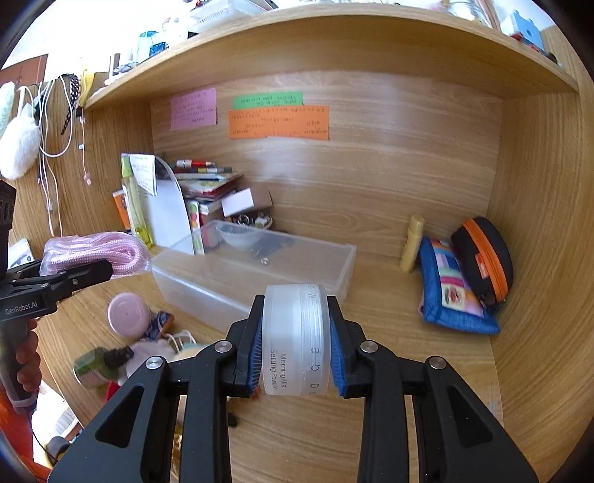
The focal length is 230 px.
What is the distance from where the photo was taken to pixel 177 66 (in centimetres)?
21.4

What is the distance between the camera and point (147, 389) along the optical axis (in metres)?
0.051

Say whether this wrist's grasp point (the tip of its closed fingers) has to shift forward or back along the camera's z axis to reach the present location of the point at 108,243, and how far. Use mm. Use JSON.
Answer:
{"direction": "forward", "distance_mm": 26}

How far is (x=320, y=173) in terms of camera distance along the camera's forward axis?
409 mm

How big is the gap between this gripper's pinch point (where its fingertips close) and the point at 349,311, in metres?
0.207

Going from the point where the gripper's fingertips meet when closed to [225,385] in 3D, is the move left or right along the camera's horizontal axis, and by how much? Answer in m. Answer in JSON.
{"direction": "left", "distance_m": 0.024}

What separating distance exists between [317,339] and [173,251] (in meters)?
0.307

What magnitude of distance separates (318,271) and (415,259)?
0.589 ft

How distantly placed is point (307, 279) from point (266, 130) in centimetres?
29.0

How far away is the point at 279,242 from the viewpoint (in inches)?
14.23

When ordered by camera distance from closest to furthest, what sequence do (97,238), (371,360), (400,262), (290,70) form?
(371,360) → (97,238) → (290,70) → (400,262)

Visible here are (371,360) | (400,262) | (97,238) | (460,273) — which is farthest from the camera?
(400,262)

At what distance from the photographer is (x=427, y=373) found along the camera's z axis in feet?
0.199

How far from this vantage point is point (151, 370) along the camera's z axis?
60mm

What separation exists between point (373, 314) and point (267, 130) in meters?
0.372

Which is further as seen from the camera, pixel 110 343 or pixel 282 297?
pixel 110 343

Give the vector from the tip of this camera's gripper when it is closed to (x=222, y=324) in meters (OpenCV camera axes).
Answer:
(-0.089, 0.059, 0.135)

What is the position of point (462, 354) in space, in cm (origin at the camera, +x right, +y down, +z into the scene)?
(22.8, 14.5, 22.1)

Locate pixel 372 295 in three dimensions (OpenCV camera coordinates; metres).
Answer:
(0.123, 0.076, 0.338)

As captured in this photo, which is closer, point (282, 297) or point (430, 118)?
point (282, 297)

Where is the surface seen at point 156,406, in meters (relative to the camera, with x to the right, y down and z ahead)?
(-0.041, 0.047, 0.047)

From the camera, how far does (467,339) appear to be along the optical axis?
23.9 centimetres

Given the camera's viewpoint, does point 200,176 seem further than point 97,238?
Yes

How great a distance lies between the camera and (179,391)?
0.206 feet

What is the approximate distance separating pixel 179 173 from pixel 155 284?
0.243 m

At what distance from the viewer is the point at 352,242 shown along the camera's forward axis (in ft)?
1.471

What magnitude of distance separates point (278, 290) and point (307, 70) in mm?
386
